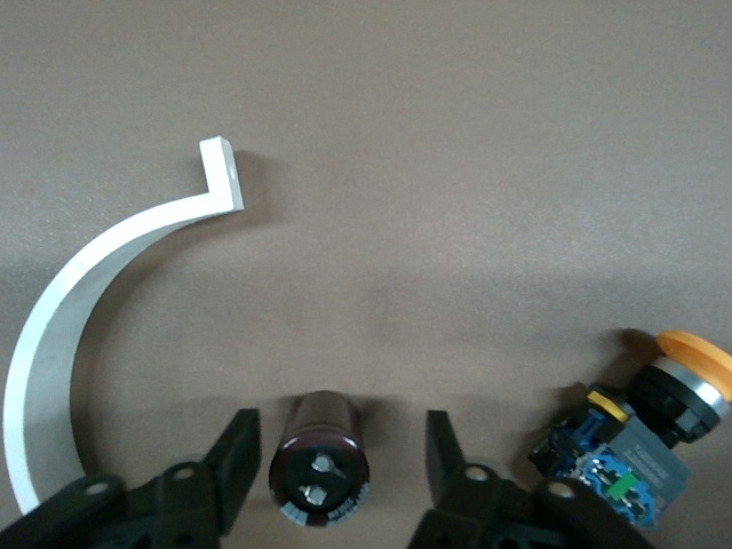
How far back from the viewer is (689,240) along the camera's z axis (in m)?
0.18

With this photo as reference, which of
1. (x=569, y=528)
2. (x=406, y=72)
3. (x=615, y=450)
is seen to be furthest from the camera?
(x=406, y=72)

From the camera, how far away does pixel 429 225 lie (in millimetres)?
176

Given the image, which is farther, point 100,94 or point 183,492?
point 100,94

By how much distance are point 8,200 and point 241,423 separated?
4.91 inches

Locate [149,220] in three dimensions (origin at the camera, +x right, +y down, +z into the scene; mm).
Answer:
(-73, -20, 147)

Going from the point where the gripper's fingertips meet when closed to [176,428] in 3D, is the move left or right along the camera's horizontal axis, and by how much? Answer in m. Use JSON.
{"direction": "left", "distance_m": 0.064}

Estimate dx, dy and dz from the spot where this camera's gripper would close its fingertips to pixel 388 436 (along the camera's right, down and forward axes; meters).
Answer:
(0.018, 0.000, 0.012)

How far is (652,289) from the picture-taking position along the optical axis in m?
0.18

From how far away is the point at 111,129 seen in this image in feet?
0.56

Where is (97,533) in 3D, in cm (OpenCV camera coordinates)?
(-6.1, 5.7, 9.9)

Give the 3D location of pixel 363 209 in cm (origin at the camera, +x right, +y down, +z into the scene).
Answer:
(-0.3, -2.7, 17.5)

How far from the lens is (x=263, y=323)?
0.17 meters

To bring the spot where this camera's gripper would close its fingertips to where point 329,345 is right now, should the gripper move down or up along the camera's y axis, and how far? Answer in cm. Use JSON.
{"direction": "up", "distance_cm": 3.6}

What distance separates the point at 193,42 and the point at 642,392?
0.711 feet

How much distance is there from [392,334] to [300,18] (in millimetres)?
129

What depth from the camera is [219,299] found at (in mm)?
171

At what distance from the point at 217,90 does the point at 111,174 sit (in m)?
0.05

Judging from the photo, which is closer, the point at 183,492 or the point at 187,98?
the point at 183,492

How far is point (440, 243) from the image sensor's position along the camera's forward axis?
0.579ft

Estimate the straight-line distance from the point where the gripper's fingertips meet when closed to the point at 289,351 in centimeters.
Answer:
4.1

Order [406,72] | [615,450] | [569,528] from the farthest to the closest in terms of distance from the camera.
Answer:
[406,72] → [615,450] → [569,528]

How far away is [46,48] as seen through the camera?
168mm

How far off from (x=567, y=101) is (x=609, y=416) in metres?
0.12

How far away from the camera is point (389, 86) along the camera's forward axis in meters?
0.17
